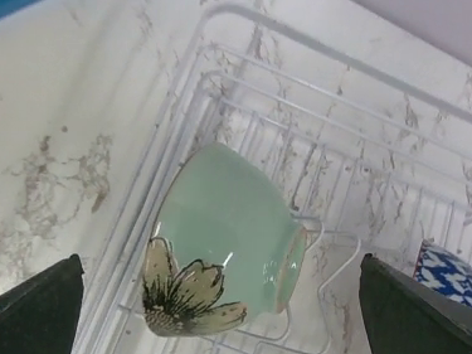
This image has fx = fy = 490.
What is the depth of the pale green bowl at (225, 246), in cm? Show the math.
True span ≈ 9.7 cm
Edge pixels: (198, 333), (254, 166)
Span in pixels = √((254 − 198)² + (333 − 166)²) = 176 px
Distance from the camera = focal length × true span / span in pixels = 490 × 9.7 / 176 = 27.0 cm
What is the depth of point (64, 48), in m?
0.39
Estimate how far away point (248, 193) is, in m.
0.26
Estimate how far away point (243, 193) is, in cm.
26.3
